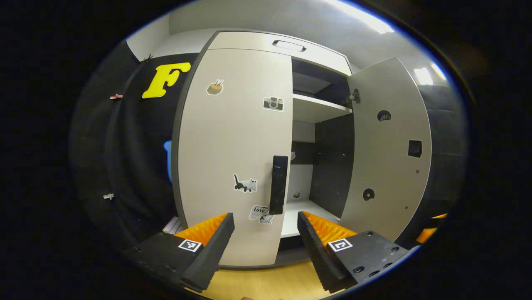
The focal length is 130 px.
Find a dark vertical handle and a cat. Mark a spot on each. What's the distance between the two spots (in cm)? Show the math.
Dark vertical handle: at (279, 171), depth ≈ 26.0 cm
Cat: at (248, 184), depth ≈ 28.5 cm
Gap in the image plane ≈ 7.7 cm
Depth gap = 28.5 - 26.0 = 2.5 cm
Distance = √(gap in the image plane² + depth gap²) = √(7.7² + 2.5²) = 8.1 cm
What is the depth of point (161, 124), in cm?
56.0
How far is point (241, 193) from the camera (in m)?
0.283
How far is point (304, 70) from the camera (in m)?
0.376
